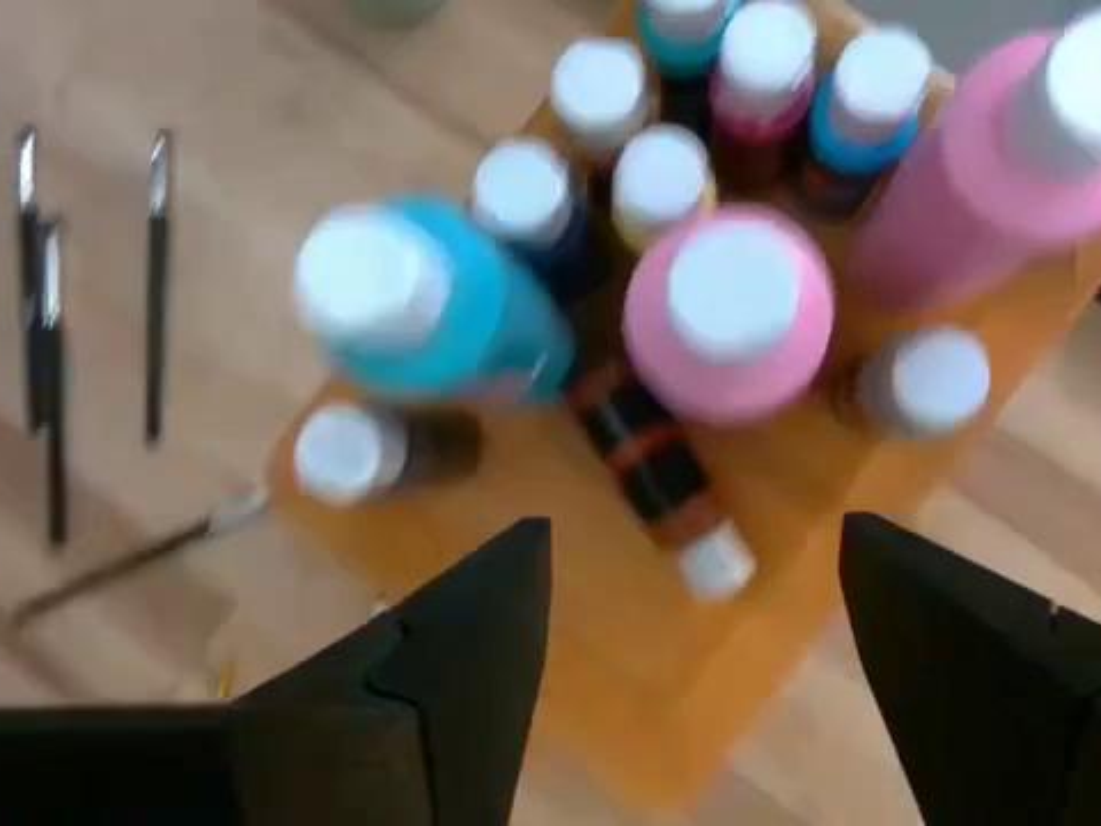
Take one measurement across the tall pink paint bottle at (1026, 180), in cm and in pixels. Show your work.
Actual size ≈ 4.8 cm
Edges: (968, 71), (1063, 249)
Size in pixels = √((1063 − 968)² + (249 − 71)²) = 202 px
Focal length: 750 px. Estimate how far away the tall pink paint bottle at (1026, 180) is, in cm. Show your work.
Distance from the camera = focal length × actual size / size in pixels = 750 × 4.8 / 202 = 17.8 cm
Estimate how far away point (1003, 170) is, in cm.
17.0
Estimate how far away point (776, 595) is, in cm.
30.8
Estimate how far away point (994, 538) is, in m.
0.301
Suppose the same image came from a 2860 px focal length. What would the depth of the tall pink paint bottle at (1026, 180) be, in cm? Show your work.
Distance from the camera = focal length × actual size / size in pixels = 2860 × 4.8 / 202 = 68.0 cm
